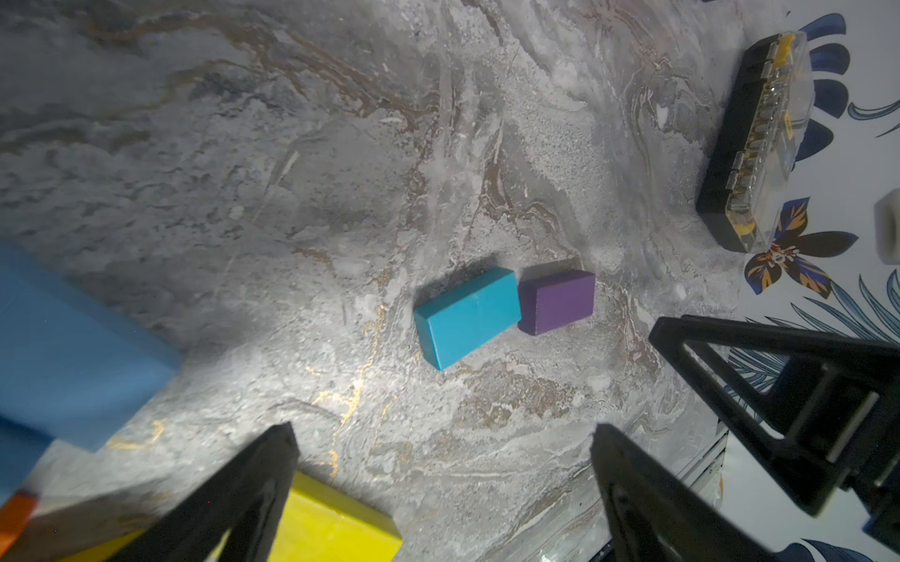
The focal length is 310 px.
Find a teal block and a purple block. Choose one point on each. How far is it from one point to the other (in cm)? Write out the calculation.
Teal block: pixel (467, 317), depth: about 16.0 cm
Purple block: pixel (554, 297), depth: about 19.6 cm
Difference across the image: about 5.8 cm
Depth difference = 19.6 - 16.0 = 3.6 cm
Straight-line distance = sqrt(difference across the image^2 + depth difference^2) = sqrt(5.8^2 + 3.6^2) = 6.8 cm
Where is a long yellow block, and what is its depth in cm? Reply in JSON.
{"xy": [333, 529], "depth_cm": 14.0}
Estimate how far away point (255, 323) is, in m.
0.122
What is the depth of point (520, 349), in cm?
20.8
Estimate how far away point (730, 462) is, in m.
0.532
